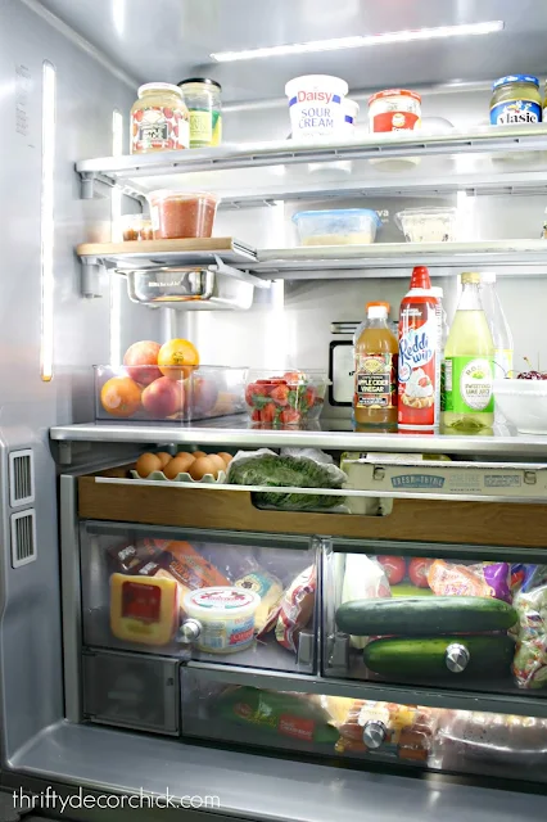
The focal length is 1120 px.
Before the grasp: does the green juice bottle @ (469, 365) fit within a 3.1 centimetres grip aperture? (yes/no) No.
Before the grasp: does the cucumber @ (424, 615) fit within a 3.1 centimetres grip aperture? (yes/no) No.
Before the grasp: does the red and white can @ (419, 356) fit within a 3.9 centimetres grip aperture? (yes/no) No.
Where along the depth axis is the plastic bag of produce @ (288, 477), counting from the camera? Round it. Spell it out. One hundred fifty-seven centimetres.
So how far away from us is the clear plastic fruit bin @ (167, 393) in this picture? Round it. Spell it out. One hundred sixty-nine centimetres.
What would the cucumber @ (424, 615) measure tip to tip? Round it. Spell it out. Twenty-four centimetres.
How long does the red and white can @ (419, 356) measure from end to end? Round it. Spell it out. Twenty-three centimetres.
